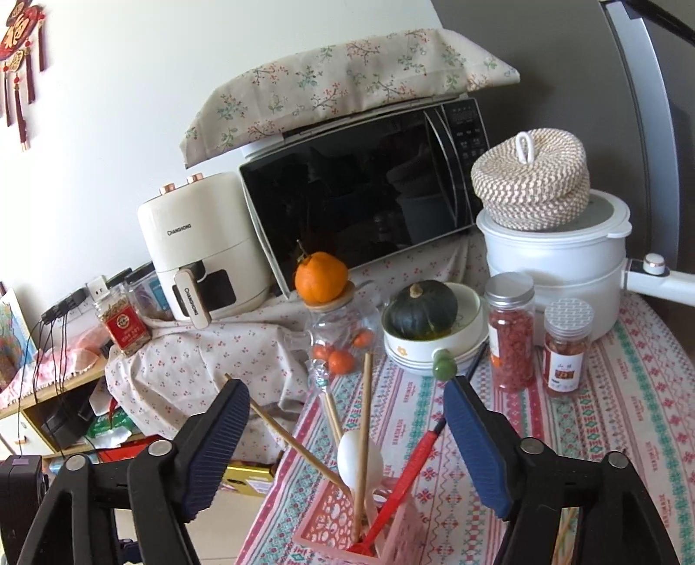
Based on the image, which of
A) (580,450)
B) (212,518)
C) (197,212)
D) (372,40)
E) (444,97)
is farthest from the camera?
(212,518)

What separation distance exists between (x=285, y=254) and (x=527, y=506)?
0.536 meters

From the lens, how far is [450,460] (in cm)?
31.8

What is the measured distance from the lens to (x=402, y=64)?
1.455ft

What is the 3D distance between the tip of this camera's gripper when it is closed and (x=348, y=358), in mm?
395

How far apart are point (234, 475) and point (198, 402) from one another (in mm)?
201

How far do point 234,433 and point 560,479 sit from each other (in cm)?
9.6

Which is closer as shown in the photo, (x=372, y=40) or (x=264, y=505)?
(x=264, y=505)

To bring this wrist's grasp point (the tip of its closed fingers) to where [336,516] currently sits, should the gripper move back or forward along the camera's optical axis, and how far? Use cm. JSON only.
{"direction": "forward", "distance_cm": 10.1}

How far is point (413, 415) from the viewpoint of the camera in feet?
1.305

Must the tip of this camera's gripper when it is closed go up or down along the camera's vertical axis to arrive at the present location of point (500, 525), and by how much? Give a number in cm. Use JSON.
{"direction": "down", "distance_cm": 18.9}

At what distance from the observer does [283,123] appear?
1.445 feet

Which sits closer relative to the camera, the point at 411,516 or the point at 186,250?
the point at 411,516

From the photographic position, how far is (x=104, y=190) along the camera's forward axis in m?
0.715

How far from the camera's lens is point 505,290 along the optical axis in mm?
322

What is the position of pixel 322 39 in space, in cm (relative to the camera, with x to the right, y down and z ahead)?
(-7.2, -70.3, 68.4)

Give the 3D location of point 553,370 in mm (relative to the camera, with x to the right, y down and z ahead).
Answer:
(235, 90, 306)

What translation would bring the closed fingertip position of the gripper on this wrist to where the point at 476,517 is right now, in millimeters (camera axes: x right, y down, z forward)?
(125, 187, 113)

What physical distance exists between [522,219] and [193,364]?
0.637 metres

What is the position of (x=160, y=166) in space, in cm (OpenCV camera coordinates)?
(-52.5, -35.2, 73.3)

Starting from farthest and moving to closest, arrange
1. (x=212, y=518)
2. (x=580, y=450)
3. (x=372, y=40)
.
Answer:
(x=212, y=518)
(x=372, y=40)
(x=580, y=450)

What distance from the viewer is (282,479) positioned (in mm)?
361

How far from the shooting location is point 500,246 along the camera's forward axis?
38.5 cm

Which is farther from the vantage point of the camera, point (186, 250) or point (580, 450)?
point (186, 250)

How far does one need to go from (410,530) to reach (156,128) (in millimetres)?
1006

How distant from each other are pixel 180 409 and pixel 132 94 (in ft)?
2.855

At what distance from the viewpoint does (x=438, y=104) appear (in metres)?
0.493
